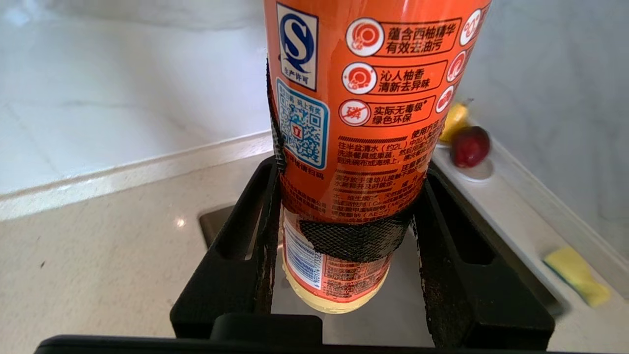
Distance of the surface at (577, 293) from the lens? 52.4 cm, roughly.
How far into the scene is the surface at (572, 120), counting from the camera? Maybe 54.5 cm.
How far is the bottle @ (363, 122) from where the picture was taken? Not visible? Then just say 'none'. It's roughly 8.0 cm from the lens.
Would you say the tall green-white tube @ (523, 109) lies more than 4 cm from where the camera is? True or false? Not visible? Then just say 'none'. none
